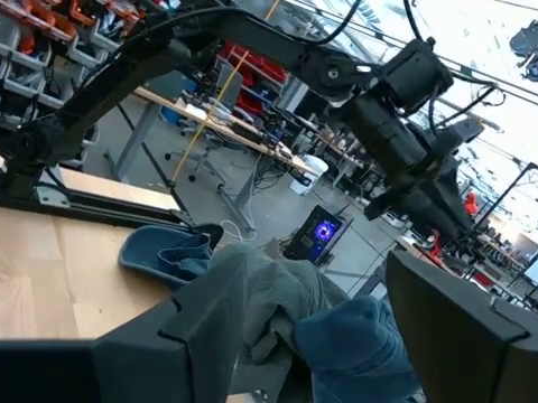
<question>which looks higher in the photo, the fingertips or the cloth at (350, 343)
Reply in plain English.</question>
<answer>The fingertips are higher in the photo.</answer>
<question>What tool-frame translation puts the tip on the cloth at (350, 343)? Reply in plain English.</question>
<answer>Estimate: 2.4 inches to the right, 8.1 inches down and 7.7 inches forward.</answer>
